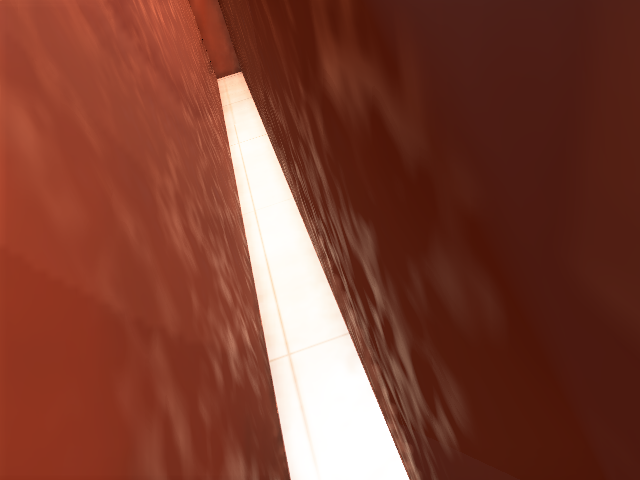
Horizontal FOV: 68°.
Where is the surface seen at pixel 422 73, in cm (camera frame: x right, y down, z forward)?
(2.7, -4.5, 12.7)

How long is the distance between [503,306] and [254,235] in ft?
3.807

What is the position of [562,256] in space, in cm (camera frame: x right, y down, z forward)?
(4.6, 0.3, 9.0)

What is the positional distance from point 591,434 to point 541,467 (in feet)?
0.145

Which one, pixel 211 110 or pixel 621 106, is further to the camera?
pixel 211 110

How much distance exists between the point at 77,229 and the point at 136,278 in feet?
0.249

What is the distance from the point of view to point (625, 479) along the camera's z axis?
95mm

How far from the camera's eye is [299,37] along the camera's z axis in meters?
0.309

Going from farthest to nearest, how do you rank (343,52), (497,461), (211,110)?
(211,110) → (343,52) → (497,461)

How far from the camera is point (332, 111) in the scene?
11.07 inches

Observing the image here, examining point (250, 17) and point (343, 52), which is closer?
point (343, 52)

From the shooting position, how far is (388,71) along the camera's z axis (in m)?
0.155

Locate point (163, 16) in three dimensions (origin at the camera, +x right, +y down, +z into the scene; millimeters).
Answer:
(-363, -519, 1105)

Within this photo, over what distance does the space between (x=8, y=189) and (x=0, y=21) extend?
0.378 ft

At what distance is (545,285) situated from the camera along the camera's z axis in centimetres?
10.0

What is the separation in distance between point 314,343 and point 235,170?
0.937 meters

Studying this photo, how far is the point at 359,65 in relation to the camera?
18.7 cm

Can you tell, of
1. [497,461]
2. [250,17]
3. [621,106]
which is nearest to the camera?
[621,106]

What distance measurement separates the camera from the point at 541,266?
99mm

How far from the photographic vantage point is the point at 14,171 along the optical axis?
224mm

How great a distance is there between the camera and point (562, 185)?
8.3 cm

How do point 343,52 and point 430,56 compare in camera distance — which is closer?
point 430,56

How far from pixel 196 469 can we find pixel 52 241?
0.187 meters
